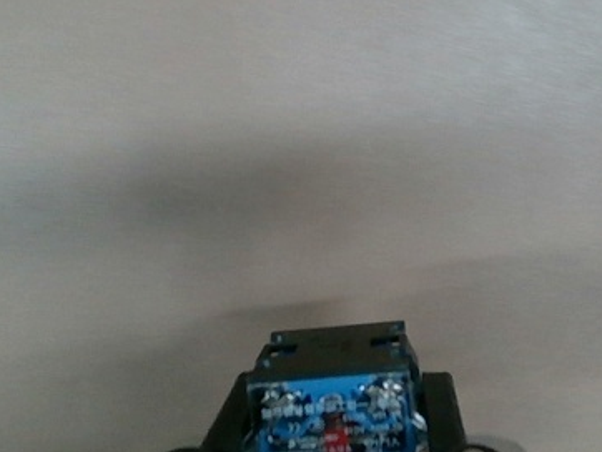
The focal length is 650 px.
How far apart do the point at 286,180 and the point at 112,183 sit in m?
0.053

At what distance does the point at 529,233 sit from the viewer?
0.618 feet

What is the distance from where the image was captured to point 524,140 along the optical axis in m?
0.184

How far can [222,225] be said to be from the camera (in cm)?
20.1

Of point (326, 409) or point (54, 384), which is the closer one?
point (326, 409)

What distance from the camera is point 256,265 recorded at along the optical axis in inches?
7.93

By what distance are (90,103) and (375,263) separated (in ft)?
0.321

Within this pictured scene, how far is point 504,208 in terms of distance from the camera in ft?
0.617

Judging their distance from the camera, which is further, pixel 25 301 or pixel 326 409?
pixel 25 301

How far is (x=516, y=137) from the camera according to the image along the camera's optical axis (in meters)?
0.184

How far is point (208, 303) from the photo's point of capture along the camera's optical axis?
0.675 feet

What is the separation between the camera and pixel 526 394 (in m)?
0.197

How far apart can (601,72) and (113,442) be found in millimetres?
189

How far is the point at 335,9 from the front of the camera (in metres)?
0.184

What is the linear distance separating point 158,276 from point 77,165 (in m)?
0.042

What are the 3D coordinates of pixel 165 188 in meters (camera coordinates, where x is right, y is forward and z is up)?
(-0.040, 0.201, 0.012)

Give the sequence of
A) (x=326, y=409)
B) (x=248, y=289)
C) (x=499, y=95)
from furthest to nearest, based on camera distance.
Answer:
1. (x=248, y=289)
2. (x=499, y=95)
3. (x=326, y=409)

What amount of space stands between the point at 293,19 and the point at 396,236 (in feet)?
0.235

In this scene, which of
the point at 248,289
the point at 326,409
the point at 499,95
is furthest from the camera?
the point at 248,289

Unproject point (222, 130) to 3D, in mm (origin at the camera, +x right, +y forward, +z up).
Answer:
(-23, 195, 29)

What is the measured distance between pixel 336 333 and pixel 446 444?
0.130ft

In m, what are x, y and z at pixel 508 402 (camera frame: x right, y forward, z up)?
(0.065, 0.198, -0.055)
